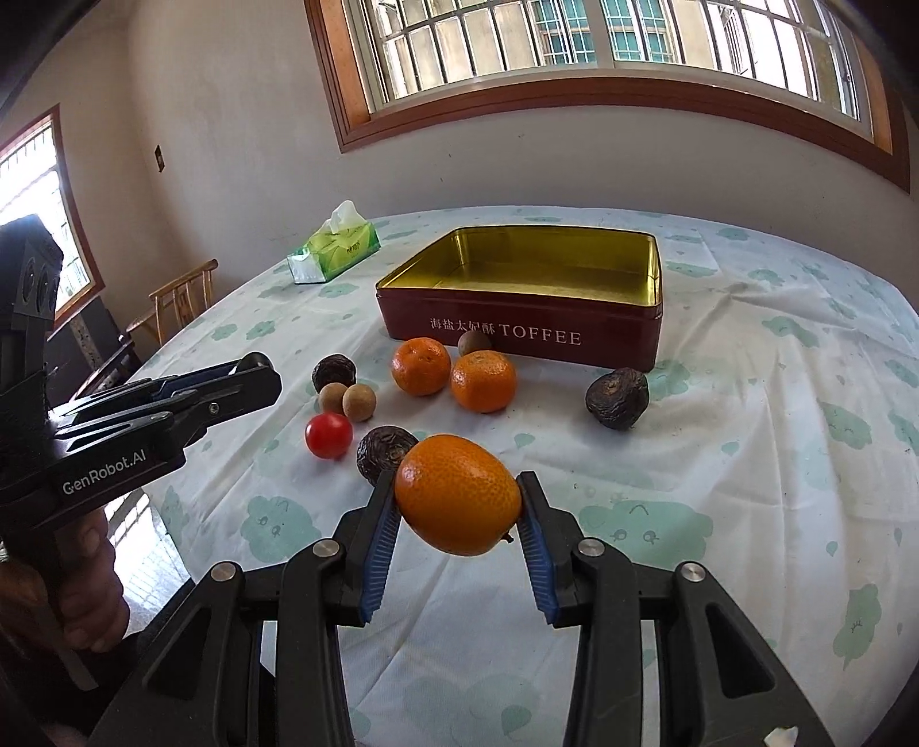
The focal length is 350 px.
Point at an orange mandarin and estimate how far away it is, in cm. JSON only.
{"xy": [457, 495], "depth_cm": 9.5}
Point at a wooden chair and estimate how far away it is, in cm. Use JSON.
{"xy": [181, 299], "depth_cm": 107.5}
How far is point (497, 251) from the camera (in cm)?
40.2
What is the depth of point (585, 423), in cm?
20.2
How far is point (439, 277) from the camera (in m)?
0.39
